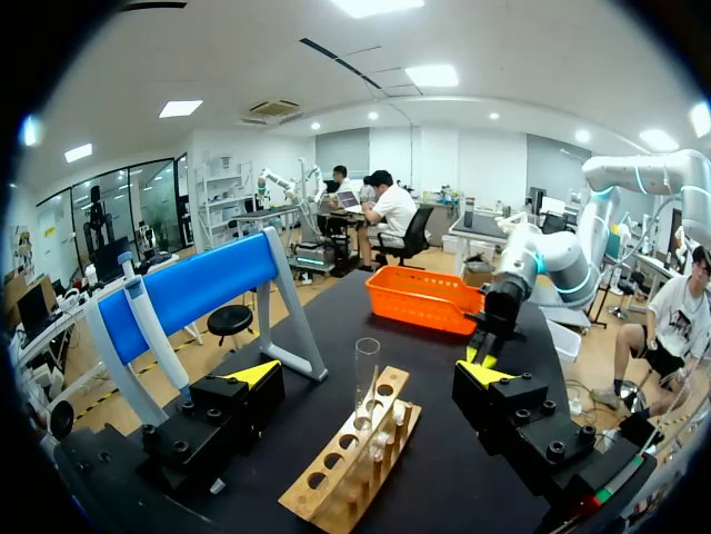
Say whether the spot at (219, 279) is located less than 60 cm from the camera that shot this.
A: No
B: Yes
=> B: Yes
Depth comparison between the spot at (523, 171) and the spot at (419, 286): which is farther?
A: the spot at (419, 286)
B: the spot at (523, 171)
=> B: the spot at (523, 171)
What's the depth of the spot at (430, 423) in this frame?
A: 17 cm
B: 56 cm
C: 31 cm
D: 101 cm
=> C: 31 cm
